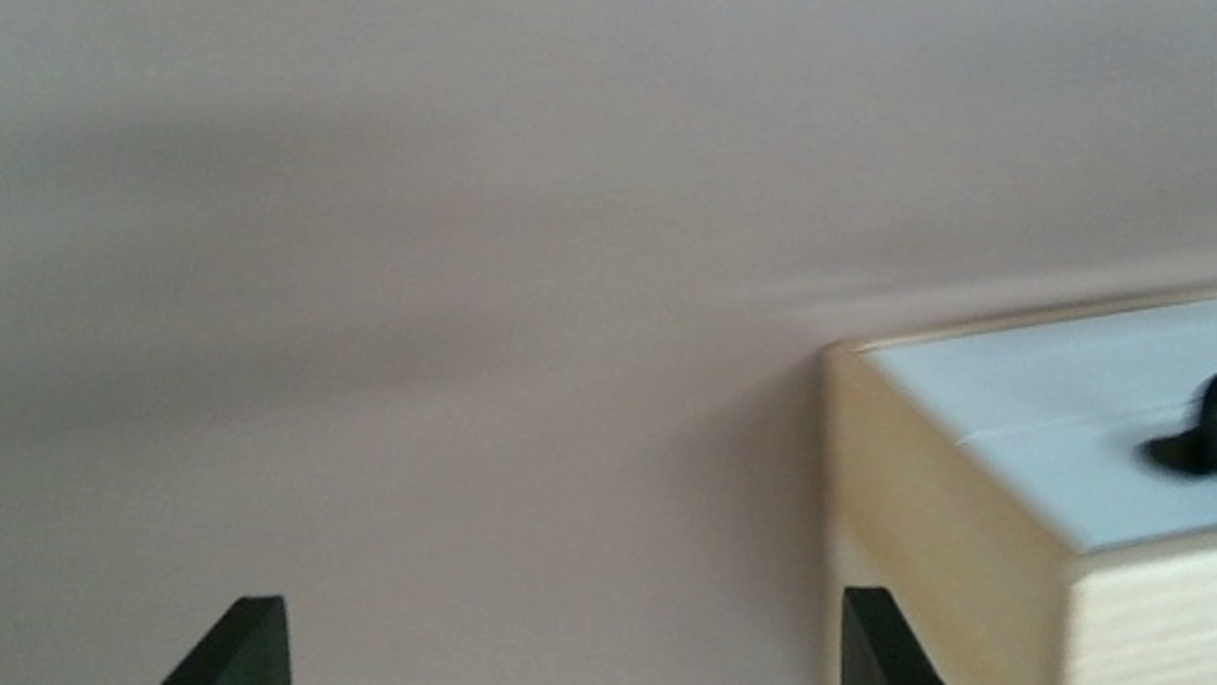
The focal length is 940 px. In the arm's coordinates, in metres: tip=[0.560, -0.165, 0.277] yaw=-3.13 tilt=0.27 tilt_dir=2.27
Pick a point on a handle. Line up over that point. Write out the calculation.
Handle: at (1210, 449)
Where the gripper would land: (496, 215)
Error right in the picture ≈ 0.245 m
Error up in the picture ≈ -0.063 m
Picture right, in the arm's axes = (cos(yaw), sin(yaw)) = (cos(-3.13), sin(-3.13)) = (-1.000, -0.012)
Picture up, in the arm's axes = (-sin(yaw), cos(yaw)) = (0.012, -1.000)
Move = error right * picture right + error up * picture up = 0.245 * (-1.000, -0.012) + (-0.063) * (0.012, -1.000) = (-0.246, 0.060) m
Target = tip + move = (0.560, -0.165) + (-0.246, 0.060) = (0.314, -0.105) m
Distance to move = sqrt((-0.246)^2 + 0.060^2) = 0.253 m
Lined up to begin with (within 0.02 m)? 0.253 >= 0.02, so no
